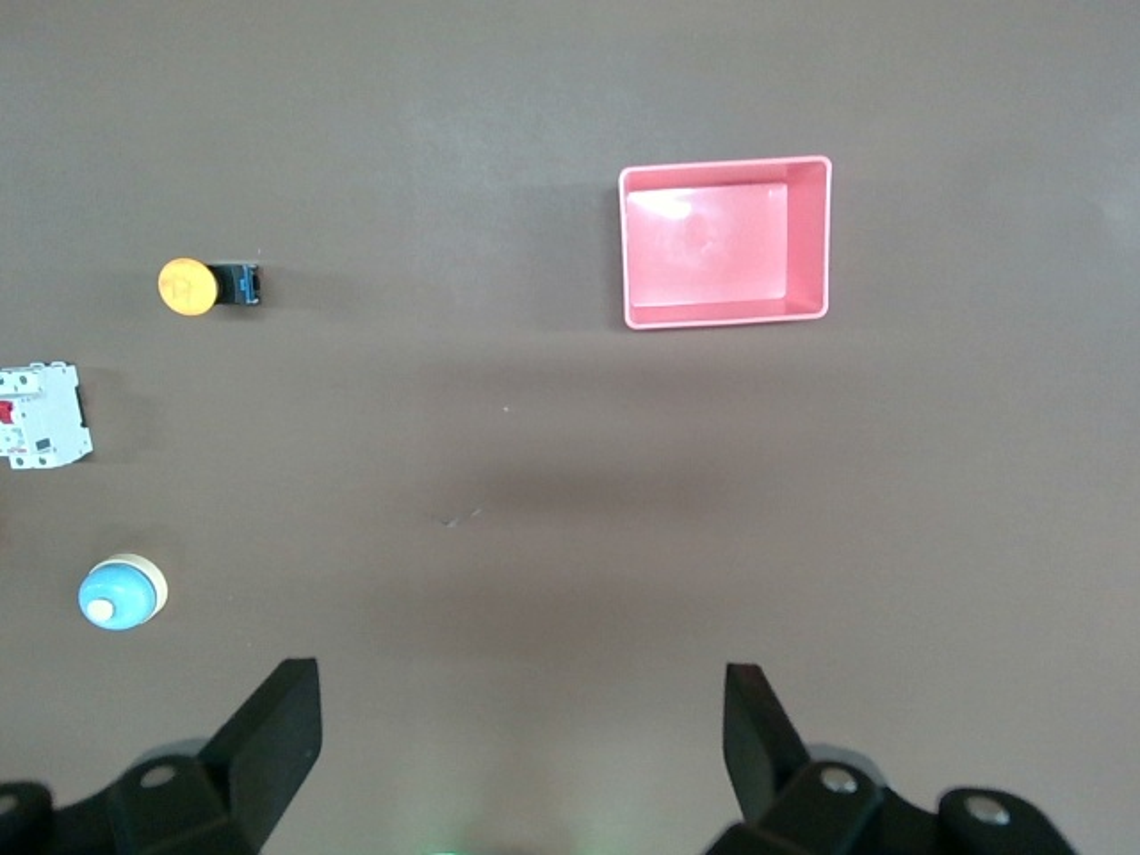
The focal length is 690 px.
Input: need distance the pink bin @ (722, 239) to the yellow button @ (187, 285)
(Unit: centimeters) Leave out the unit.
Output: 39.0
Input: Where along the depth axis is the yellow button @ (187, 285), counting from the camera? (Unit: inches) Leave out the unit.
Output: 18.4
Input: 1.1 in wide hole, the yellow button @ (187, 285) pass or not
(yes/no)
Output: no
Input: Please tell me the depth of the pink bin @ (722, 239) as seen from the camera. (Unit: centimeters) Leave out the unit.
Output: 53.9
